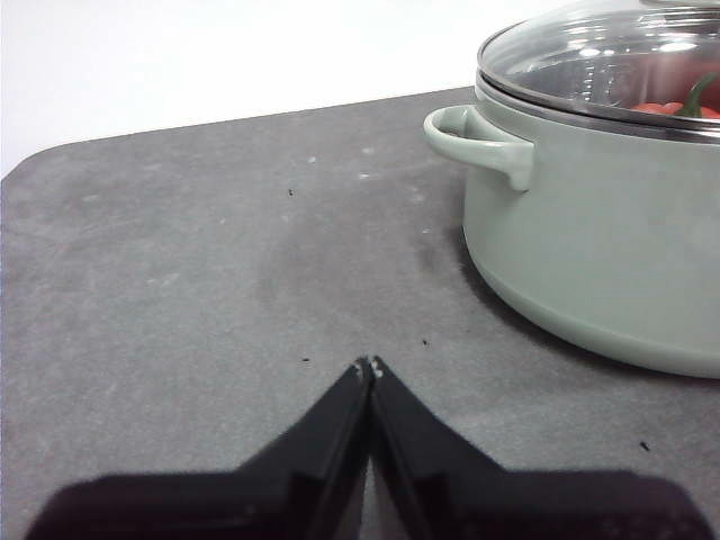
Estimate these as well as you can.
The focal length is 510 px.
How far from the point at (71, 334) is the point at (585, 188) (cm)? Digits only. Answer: 33.3
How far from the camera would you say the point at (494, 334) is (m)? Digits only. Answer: 0.312
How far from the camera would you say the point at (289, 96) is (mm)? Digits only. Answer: 730
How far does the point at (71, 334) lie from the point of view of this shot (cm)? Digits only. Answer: 35.1
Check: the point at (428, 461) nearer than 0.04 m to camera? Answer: No.
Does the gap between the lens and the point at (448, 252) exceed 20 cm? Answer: Yes.
